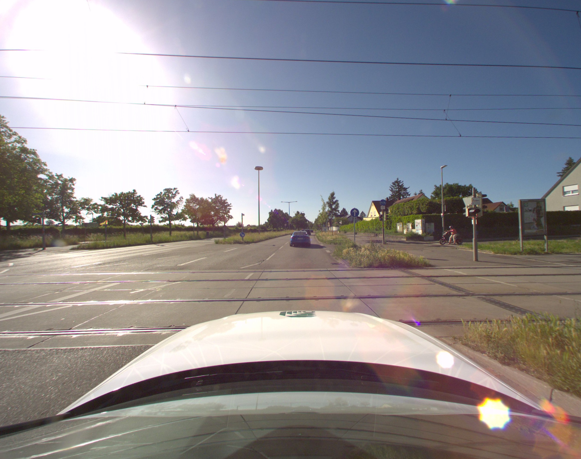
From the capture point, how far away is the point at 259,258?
471 inches

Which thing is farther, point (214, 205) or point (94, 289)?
point (214, 205)

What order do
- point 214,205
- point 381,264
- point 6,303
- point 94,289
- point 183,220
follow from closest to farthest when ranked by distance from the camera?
point 6,303
point 94,289
point 381,264
point 183,220
point 214,205

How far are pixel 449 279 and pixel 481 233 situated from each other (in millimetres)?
20678

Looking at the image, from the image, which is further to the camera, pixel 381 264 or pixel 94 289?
pixel 381 264

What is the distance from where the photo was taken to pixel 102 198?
37951 millimetres

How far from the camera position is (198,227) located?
57396 millimetres

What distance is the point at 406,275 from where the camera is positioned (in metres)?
7.40

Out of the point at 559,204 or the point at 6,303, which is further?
the point at 559,204

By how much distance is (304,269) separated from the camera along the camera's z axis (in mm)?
8770

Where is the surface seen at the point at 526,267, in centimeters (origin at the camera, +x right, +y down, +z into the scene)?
(937, 154, 877)

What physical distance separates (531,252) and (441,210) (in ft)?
44.1

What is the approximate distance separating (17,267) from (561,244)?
30367mm

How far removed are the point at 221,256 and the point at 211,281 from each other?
676 centimetres

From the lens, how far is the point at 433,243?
20031 mm

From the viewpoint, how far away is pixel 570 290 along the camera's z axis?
535 centimetres

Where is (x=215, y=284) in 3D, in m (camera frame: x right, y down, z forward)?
(-2.33, 1.64, 6.38)

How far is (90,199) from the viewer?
122ft

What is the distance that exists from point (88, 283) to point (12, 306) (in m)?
2.01

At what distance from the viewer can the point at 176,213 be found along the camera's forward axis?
1874 inches

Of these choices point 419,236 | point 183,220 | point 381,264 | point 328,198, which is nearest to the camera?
point 381,264

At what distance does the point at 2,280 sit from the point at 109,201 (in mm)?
37974

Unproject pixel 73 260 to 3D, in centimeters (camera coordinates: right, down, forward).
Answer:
(-1242, 181, 1223)
